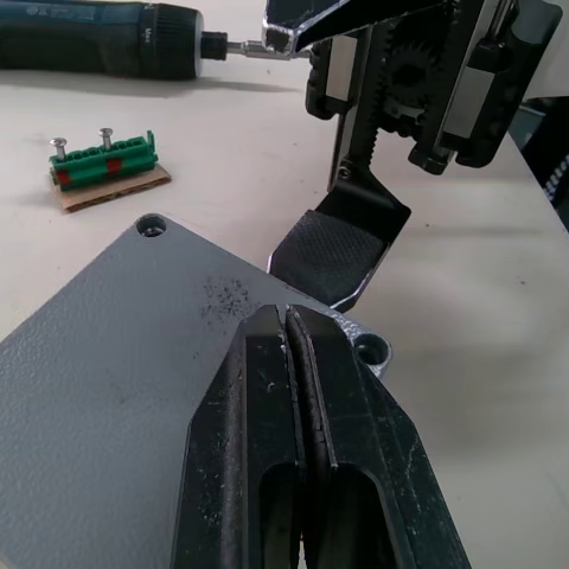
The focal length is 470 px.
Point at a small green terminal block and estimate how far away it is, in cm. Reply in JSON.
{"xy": [94, 165], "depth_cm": 20.5}
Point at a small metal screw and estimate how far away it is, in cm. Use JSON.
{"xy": [104, 133], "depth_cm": 20.0}
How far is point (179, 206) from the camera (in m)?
0.210
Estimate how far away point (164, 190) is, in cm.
21.6
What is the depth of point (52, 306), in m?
0.109
